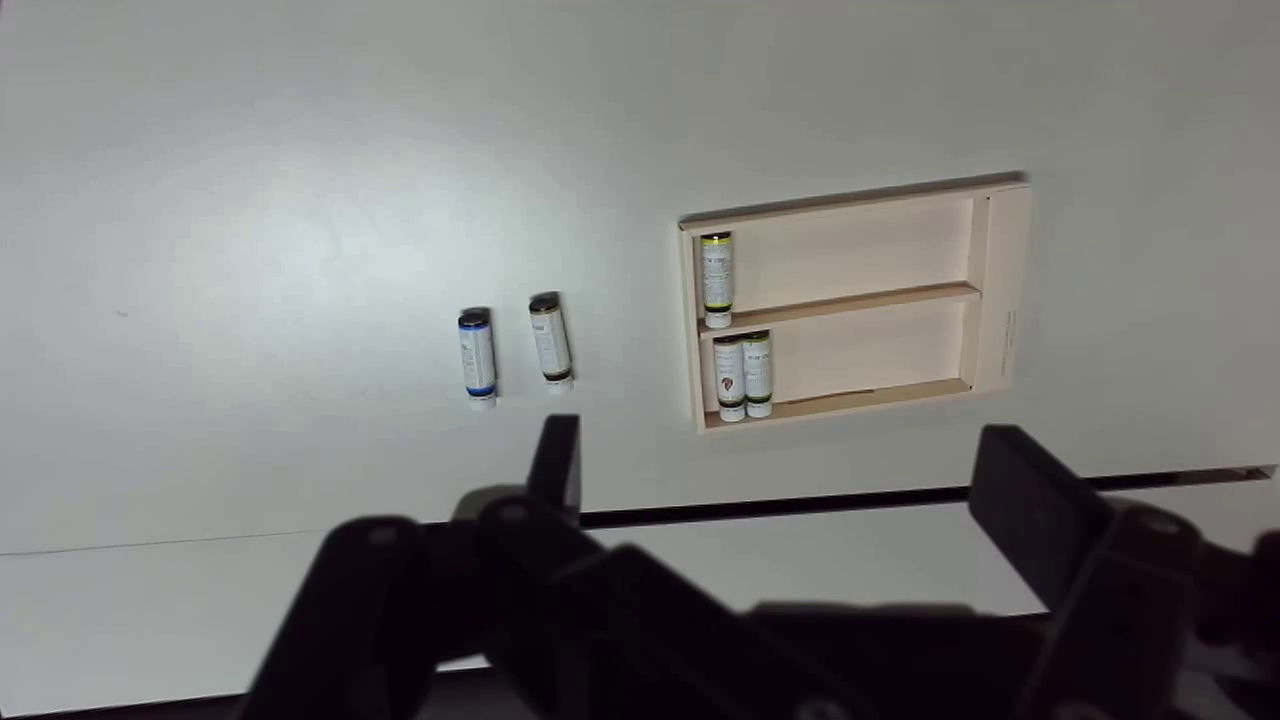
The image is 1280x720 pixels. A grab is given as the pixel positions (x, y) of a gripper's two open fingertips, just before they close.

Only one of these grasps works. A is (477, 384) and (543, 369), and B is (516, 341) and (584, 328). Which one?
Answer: B

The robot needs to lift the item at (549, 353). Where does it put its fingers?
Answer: [[525, 351], [579, 341]]

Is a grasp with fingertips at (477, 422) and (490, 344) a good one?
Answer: No

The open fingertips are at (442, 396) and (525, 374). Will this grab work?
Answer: Yes

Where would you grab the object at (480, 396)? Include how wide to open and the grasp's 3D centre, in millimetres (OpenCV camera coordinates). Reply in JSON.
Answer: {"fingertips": [[452, 364], [508, 359]], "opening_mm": 45, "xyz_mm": [-133, -1, 596]}

